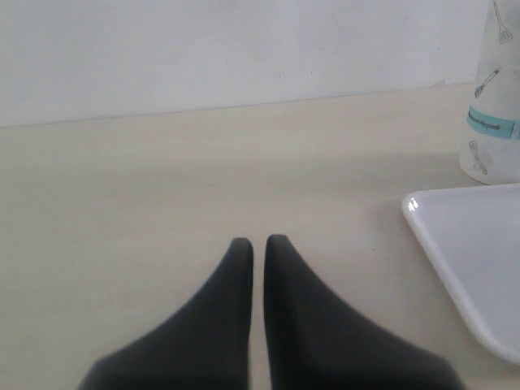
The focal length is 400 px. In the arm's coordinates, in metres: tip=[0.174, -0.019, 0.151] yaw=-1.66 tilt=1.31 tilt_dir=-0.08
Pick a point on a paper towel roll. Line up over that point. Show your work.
Paper towel roll: pixel (497, 90)
Spot straight below the gripper: below the image
Error right in the image: about 0.227 m
Error up in the image: about 0.289 m
Image right, in the arm's axes = (cos(yaw), sin(yaw)) = (cos(-1.66), sin(-1.66)) = (-0.089, -0.996)
Image up, in the arm's axes = (-sin(yaw), cos(yaw)) = (0.996, -0.089)
Move = error right * image right + error up * image up = 0.227 * (-0.089, -0.996) + 0.289 * (0.996, -0.089) = (0.268, -0.252) m
Target = tip + move = (0.174, -0.019) + (0.268, -0.252) = (0.442, -0.271) m
Length of the move = sqrt(0.268^2 + (-0.252)^2) = 0.368 m
Lined up before the move (within 0.02 m)? 0.368 >= 0.02, so no
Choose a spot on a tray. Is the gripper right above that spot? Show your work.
Tray: pixel (475, 244)
Spot straight below the gripper: below the image
Error right in the image: about 0.180 m
Error up in the image: about 0.174 m
Image right, in the arm's axes = (cos(yaw), sin(yaw)) = (cos(-1.66), sin(-1.66)) = (-0.089, -0.996)
Image up, in the arm's axes = (-sin(yaw), cos(yaw)) = (0.996, -0.089)
Move = error right * image right + error up * image up = 0.180 * (-0.089, -0.996) + 0.174 * (0.996, -0.089) = (0.157, -0.195) m
Target = tip + move = (0.174, -0.019) + (0.157, -0.195) = (0.331, -0.214) m
Length of the move = sqrt(0.157^2 + (-0.195)^2) = 0.250 m
Lined up (within 0.02 m)? 0.250 >= 0.02, so no
